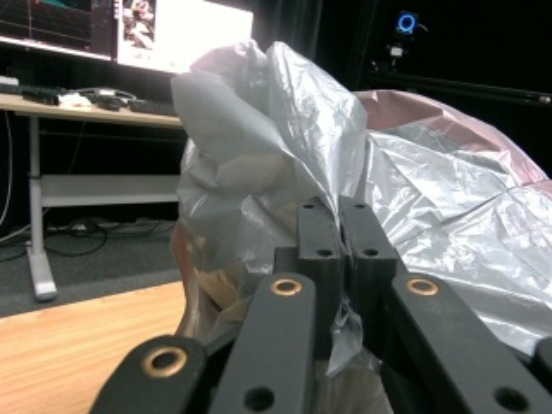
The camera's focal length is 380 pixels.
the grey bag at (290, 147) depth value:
133 mm.
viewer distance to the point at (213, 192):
149 mm.
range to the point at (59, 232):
1955 mm.
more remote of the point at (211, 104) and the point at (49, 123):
The point at (49, 123).
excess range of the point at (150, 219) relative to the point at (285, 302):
2191 mm.
